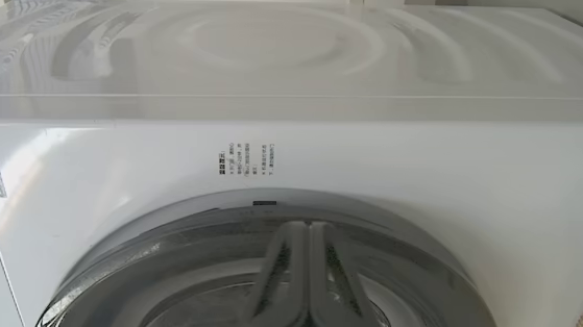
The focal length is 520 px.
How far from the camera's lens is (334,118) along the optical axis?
407 mm

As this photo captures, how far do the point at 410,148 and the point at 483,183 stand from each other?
7.5 centimetres

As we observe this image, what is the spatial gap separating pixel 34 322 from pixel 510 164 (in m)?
0.46

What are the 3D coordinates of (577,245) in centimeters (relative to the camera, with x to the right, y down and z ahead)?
(26.3, 7.5, 46.7)

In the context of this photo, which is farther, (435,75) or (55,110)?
(435,75)

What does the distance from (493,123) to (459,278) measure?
0.13m

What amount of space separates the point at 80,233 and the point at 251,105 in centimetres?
18.8

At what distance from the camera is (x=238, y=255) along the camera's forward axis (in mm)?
419

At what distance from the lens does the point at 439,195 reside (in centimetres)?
43.7

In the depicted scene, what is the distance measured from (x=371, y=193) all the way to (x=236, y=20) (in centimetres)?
32.0

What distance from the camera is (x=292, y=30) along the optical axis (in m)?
0.60

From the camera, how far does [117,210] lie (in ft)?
1.43

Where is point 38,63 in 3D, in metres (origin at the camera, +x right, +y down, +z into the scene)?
(-0.245, -0.097, 0.491)

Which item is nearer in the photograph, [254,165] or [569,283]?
[254,165]

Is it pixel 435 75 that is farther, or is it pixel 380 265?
pixel 435 75

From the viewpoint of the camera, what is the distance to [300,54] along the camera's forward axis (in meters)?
0.53

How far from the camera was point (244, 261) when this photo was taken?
43.1 centimetres

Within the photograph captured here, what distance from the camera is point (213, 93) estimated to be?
17.39 inches

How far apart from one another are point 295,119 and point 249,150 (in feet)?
0.15

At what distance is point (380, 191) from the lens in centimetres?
43.3

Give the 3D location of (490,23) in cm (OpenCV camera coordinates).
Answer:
(26.2, -18.4, 66.4)
